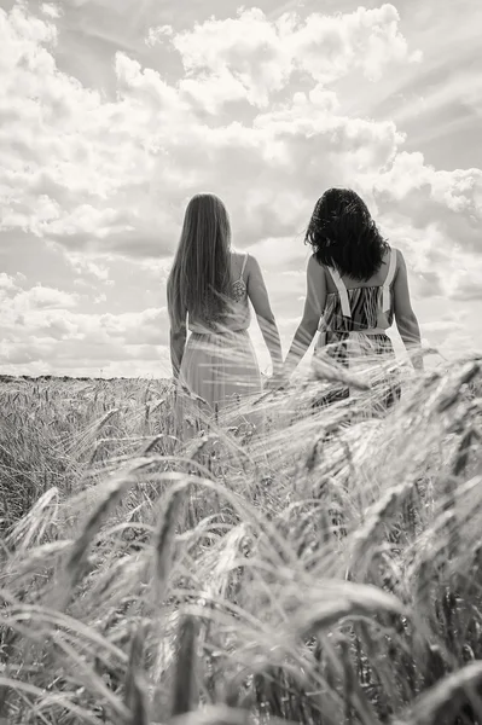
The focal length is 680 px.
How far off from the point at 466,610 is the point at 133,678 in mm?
703

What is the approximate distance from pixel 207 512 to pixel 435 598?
1.35m

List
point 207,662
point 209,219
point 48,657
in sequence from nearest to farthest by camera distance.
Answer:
point 207,662
point 48,657
point 209,219

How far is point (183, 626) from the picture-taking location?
1.00 meters

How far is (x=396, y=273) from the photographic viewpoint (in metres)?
3.78

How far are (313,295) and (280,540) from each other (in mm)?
2793

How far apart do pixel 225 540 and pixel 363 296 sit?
2448 millimetres

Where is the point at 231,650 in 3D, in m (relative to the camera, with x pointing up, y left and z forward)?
(-0.67, 0.02, 1.59)

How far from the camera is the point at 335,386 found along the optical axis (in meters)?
1.80

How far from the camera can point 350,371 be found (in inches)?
66.9

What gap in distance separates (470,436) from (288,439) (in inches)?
20.5

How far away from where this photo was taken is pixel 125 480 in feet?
3.84

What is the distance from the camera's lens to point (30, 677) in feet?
5.37

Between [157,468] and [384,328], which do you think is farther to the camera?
[384,328]

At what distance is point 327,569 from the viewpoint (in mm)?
1319

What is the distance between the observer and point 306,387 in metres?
1.79

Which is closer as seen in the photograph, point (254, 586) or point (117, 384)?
point (254, 586)

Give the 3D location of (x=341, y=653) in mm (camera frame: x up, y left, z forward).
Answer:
(-538, -186, 1260)

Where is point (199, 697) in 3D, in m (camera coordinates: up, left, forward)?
(-0.66, 0.08, 1.34)

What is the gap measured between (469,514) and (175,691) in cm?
67

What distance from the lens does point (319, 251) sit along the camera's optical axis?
3.72 m

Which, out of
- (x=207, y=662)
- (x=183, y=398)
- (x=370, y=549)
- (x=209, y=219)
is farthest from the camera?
(x=209, y=219)

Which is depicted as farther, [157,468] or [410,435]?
[157,468]
